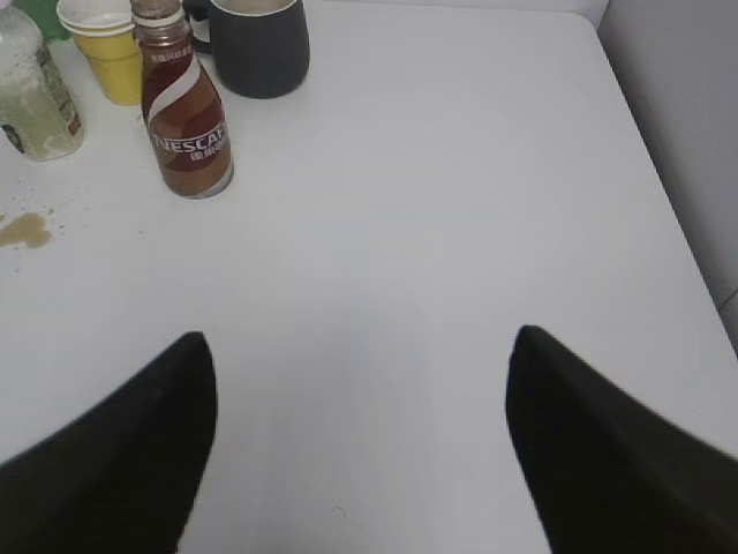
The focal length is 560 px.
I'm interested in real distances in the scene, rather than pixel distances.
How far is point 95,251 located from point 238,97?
0.639ft

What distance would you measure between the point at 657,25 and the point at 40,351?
581mm

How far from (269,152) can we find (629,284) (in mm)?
303

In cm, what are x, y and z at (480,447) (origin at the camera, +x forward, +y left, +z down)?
(34.3, -6.6, 11.5)

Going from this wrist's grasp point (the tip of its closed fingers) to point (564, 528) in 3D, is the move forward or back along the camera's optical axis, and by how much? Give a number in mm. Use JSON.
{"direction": "back", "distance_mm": 26}

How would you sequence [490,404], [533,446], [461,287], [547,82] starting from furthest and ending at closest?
1. [547,82]
2. [461,287]
3. [490,404]
4. [533,446]

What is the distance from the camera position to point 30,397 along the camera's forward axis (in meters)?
0.348

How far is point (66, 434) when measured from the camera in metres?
0.081

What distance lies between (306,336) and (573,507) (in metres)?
0.300

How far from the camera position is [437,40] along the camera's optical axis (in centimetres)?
59.0

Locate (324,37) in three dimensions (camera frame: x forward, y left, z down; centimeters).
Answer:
(58.4, 4.8, -22.5)

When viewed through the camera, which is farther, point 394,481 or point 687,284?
point 687,284

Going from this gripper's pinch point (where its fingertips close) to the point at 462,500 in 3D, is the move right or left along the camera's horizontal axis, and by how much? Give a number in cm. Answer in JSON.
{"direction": "right", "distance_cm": 5.3}

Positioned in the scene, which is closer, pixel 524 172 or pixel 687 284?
pixel 687 284

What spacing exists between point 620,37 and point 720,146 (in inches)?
8.43

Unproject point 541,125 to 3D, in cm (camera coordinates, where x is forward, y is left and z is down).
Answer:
(51.9, -15.5, -12.0)

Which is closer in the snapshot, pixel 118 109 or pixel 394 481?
pixel 394 481

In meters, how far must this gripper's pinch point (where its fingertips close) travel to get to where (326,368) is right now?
0.253

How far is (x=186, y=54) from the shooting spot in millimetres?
363

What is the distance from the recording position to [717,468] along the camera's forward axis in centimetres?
7.1

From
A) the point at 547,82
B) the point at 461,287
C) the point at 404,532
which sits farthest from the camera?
the point at 547,82

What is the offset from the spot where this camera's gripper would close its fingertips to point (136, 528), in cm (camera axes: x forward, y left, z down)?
(-3.9, 3.3, 1.4)

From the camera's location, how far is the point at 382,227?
1.440 ft

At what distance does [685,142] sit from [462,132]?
0.619 ft

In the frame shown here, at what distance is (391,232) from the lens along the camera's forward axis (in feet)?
1.434

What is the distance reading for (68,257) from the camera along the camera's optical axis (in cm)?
40.9

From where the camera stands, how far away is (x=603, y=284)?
418 mm
